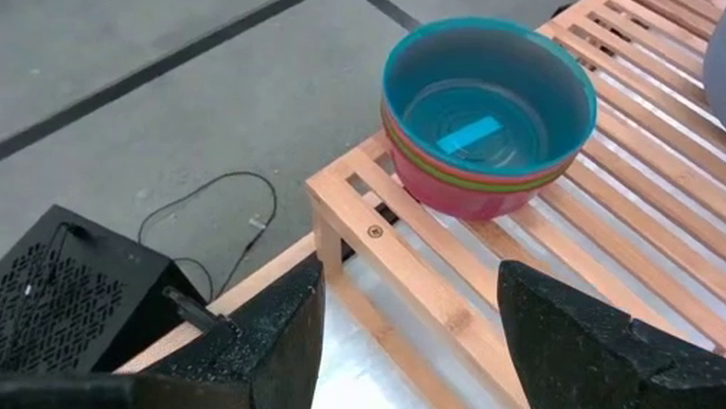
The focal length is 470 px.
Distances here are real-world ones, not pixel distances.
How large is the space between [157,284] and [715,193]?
728mm

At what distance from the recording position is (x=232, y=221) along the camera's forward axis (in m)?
1.42

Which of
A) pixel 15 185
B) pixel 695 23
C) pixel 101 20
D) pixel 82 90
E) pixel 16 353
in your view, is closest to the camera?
pixel 695 23

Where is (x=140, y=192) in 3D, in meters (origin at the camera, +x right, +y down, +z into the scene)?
(-0.701, -0.039, 1.475)

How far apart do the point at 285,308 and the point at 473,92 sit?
0.862 feet

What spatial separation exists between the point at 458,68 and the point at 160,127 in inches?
60.00

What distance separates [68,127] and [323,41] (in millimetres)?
975

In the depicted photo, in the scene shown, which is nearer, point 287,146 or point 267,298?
point 267,298

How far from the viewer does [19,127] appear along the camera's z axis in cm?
161.2

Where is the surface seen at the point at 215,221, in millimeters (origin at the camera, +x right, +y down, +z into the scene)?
(-447, 50, 1420)

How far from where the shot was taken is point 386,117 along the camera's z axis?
260 millimetres

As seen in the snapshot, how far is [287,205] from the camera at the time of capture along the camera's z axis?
144.8 cm

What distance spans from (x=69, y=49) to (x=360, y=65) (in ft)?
3.72

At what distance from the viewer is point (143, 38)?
1848mm

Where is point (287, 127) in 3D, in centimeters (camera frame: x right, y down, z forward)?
(-26.1, -26.7, 161.8)

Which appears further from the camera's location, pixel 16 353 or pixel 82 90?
pixel 82 90

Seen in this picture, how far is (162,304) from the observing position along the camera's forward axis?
766mm

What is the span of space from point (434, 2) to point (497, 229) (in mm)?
1948

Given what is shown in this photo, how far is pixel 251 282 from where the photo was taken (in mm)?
444

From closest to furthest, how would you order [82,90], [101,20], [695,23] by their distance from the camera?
[695,23] → [82,90] → [101,20]

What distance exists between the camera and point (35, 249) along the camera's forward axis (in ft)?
2.47

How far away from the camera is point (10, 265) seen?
28.96 inches

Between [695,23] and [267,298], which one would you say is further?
[695,23]
